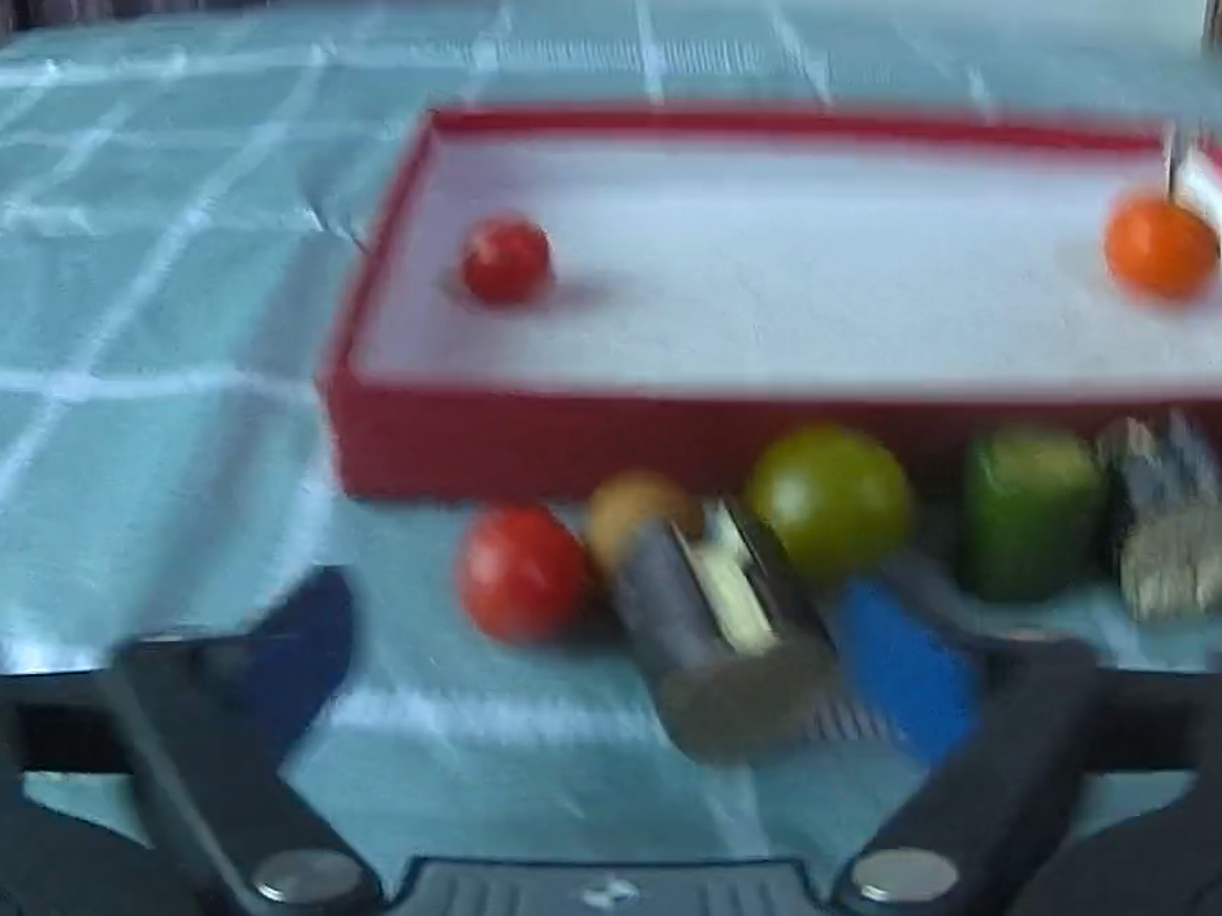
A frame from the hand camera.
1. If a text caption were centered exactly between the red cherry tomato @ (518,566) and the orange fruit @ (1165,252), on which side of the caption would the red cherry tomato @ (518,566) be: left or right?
Left.
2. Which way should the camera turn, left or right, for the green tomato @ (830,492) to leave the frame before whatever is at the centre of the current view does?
Left.
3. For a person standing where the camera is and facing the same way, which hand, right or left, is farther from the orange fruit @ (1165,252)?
Left.
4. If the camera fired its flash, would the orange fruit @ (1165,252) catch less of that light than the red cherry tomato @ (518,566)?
Yes.
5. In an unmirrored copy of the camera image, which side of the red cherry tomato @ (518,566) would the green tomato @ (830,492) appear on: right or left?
Right.
